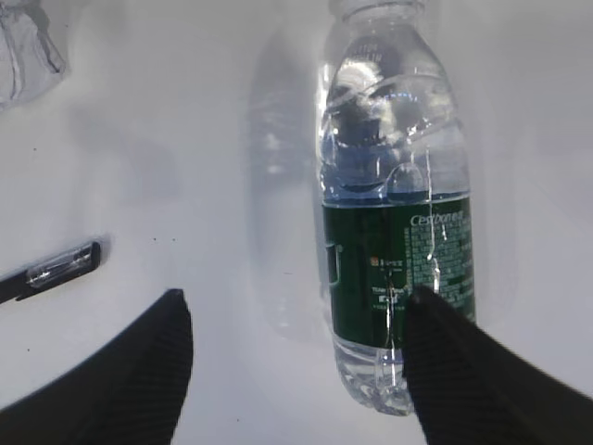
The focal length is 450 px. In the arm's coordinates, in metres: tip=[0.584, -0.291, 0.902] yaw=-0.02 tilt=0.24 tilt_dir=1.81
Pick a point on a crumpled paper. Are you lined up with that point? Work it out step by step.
Crumpled paper: pixel (28, 45)
Going straight down, the gripper lands at: (303, 215)
Offset right in the image: about -0.123 m
Offset up in the image: about 0.080 m
Image right, in the arm's axes = (cos(yaw), sin(yaw)) = (cos(-0.02), sin(-0.02)) = (1.000, -0.020)
Image up, in the arm's axes = (-sin(yaw), cos(yaw)) = (0.020, 1.000)
Move = offset right * image right + offset up * image up = -0.123 * (1.000, -0.020) + 0.080 * (0.020, 1.000) = (-0.121, 0.082) m
New position = tip + move = (0.584, -0.291) + (-0.121, 0.082) = (0.463, -0.209) m
Distance to move = sqrt((-0.121)^2 + 0.082^2) = 0.146 m
Lined up (within 0.02 m)? 0.146 >= 0.02, so no
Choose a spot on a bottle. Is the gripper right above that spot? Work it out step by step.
Bottle: pixel (394, 214)
Going straight down, the gripper lands at: (303, 215)
Offset right in the image: about 0.035 m
Offset up in the image: about 0.013 m
Image right, in the arm's axes = (cos(yaw), sin(yaw)) = (cos(-0.02), sin(-0.02)) = (1.000, -0.020)
Image up, in the arm's axes = (-sin(yaw), cos(yaw)) = (0.020, 1.000)
Move = offset right * image right + offset up * image up = 0.035 * (1.000, -0.020) + 0.013 * (0.020, 1.000) = (0.035, 0.012) m
New position = tip + move = (0.584, -0.291) + (0.035, 0.012) = (0.619, -0.279) m
Distance to move = sqrt(0.035^2 + 0.012^2) = 0.037 m
Lined up (within 0.02 m)? 0.037 >= 0.02, so no
